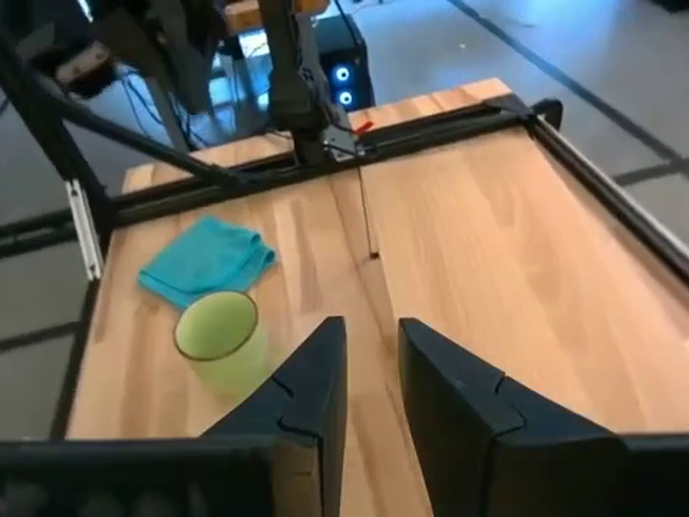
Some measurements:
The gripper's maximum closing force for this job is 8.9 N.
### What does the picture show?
A dark gripper points over a wooden table holding a green cup and a folded teal cloth, with black frame bars and equipment behind.

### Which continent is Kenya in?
Kenya is in Africa.

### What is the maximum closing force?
The maximum closing force is 8.9 N.

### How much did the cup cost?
I can't tell the cup's price from the photo.

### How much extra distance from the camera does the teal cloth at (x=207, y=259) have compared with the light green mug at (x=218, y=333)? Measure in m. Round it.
0.18

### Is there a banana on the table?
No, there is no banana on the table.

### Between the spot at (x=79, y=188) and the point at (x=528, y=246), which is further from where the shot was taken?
spot at (x=79, y=188)

